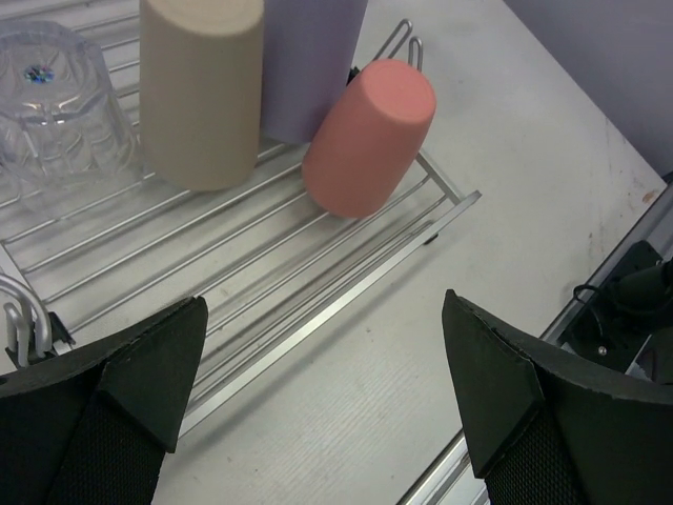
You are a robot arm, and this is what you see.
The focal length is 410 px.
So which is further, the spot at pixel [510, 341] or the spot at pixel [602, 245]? The spot at pixel [602, 245] is farther.
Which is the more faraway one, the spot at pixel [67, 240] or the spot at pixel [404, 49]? It's the spot at pixel [404, 49].
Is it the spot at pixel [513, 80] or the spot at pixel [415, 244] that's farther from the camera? The spot at pixel [513, 80] is the more distant one.
